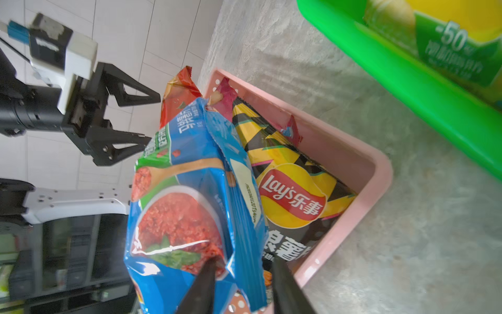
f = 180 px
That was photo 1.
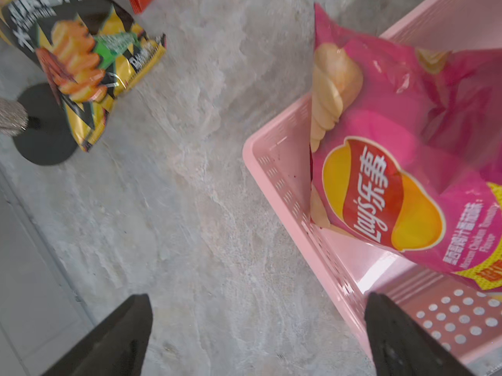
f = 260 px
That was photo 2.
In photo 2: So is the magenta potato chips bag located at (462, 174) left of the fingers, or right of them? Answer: It's right for the magenta potato chips bag located at (462, 174).
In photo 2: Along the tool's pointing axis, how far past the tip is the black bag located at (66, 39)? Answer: 242 mm more.
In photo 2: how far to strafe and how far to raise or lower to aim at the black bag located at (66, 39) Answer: 211 mm to the left and 64 mm up in the gripper's own frame.
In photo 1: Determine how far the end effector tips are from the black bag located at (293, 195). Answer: 70 mm in a straight line.
